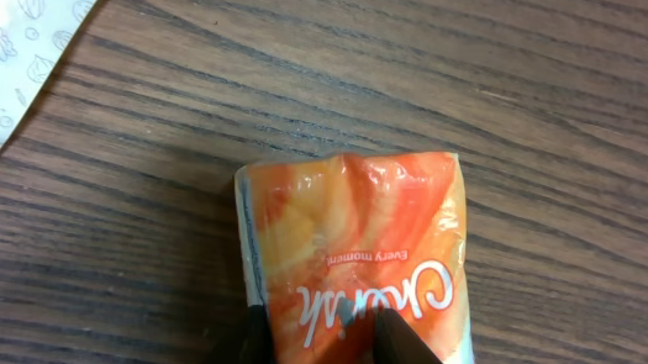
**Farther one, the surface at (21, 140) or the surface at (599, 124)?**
The surface at (599, 124)

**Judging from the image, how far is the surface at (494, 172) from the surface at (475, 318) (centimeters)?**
4.5 cm

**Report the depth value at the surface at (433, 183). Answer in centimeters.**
9.5 cm

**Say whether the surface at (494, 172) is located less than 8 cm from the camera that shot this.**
No

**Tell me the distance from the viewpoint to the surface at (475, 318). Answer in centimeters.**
11.9 cm

